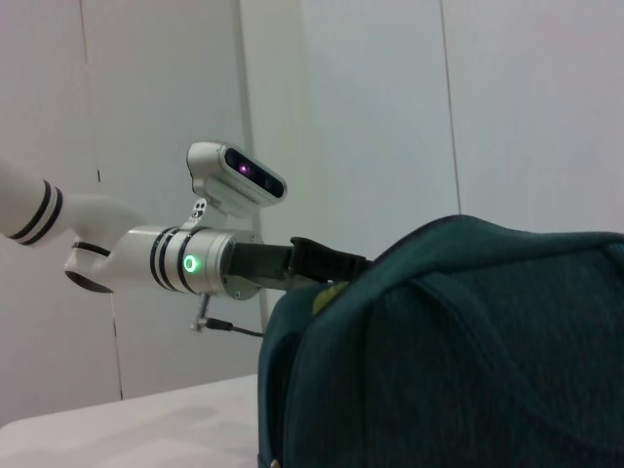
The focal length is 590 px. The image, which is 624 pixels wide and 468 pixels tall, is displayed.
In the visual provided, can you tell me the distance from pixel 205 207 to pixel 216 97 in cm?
110.5

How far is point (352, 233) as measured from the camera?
3.509 ft

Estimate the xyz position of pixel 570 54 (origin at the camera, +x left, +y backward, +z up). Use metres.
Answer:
(-0.263, -0.620, 0.190)

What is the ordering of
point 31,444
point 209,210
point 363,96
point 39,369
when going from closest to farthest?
point 209,210 < point 31,444 < point 363,96 < point 39,369

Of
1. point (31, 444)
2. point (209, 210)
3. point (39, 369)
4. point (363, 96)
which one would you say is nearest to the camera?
point (209, 210)

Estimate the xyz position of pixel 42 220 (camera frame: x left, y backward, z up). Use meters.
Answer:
(0.240, -0.518, 0.014)

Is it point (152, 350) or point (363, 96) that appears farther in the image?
point (152, 350)

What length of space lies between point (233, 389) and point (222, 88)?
98.6cm

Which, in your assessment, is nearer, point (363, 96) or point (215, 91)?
point (363, 96)

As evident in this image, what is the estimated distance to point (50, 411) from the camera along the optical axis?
1.456 m

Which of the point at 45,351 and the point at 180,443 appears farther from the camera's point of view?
the point at 45,351

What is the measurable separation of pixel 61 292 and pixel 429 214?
1002 millimetres

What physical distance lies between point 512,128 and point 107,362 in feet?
3.892

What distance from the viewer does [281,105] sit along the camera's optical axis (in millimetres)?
1391

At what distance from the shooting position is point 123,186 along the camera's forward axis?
4.921 feet

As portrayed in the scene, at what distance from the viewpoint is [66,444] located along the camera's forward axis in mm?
638

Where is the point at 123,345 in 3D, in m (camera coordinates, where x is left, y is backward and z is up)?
(0.497, -1.511, -0.278)

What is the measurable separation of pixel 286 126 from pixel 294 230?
244 mm

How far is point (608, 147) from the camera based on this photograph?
59.6cm

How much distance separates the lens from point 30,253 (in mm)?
1433

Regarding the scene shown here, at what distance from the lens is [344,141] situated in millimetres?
1052

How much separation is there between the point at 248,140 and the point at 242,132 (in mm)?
28

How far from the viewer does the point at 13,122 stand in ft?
4.651
